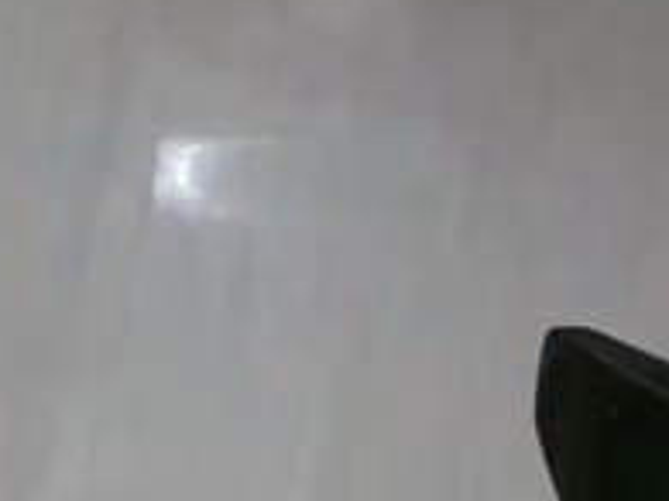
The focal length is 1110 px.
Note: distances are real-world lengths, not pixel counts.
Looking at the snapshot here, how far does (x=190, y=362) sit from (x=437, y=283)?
74 millimetres

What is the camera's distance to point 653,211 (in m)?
0.34

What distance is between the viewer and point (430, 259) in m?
0.33

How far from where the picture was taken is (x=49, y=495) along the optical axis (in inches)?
11.56

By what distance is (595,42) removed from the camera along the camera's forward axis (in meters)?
0.37

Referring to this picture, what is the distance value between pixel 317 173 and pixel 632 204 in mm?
91

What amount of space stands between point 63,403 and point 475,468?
0.367 ft

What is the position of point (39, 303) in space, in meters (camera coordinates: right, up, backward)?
(-0.087, -0.016, -0.319)

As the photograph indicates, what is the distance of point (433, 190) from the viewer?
0.34 metres

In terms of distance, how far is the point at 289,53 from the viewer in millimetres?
363

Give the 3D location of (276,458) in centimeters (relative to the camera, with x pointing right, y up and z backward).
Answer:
(-1.7, -5.5, -30.2)

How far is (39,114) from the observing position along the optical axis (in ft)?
1.15

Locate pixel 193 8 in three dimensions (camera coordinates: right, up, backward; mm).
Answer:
(-48, 82, -371)

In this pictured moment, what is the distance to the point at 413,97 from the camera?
14.01 inches

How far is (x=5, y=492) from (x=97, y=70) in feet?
0.46

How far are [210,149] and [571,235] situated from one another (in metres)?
0.11

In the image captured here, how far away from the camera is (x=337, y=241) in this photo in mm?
332
